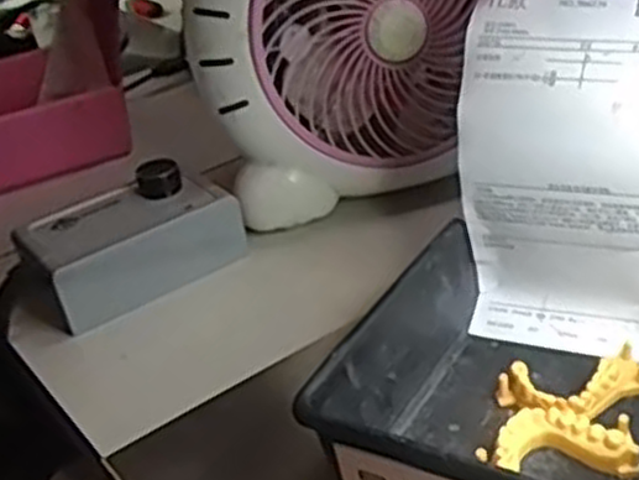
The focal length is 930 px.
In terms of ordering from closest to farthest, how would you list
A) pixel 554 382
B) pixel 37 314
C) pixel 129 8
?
pixel 554 382
pixel 37 314
pixel 129 8

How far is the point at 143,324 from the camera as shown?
2.035ft

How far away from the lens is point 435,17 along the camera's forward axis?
0.66 meters

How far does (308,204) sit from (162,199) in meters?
0.10

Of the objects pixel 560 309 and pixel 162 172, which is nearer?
pixel 560 309

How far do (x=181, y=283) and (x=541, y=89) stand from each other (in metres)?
0.28

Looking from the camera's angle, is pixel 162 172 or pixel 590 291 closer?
pixel 590 291

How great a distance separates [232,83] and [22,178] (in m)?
0.26

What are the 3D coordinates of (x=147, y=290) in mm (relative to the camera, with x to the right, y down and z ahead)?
(-111, 33, 621)

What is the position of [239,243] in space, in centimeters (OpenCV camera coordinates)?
(-5.5, 0.2, 65.5)

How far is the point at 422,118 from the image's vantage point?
28.96 inches

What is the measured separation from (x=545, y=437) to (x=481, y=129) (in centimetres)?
16.5

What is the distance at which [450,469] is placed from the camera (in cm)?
37.4

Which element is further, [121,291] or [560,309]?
[121,291]

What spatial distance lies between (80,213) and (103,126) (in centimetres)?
18.0

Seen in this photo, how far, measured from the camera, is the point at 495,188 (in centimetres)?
50.0

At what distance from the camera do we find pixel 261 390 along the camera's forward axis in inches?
20.99

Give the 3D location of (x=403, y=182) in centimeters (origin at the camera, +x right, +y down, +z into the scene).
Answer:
(6.1, -4.2, 67.6)

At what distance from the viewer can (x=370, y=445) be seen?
0.39m

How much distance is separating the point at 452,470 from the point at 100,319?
304mm

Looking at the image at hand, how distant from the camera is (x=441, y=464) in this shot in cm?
37.5

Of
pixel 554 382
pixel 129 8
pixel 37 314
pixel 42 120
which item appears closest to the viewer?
pixel 554 382

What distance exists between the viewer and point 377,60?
2.053ft
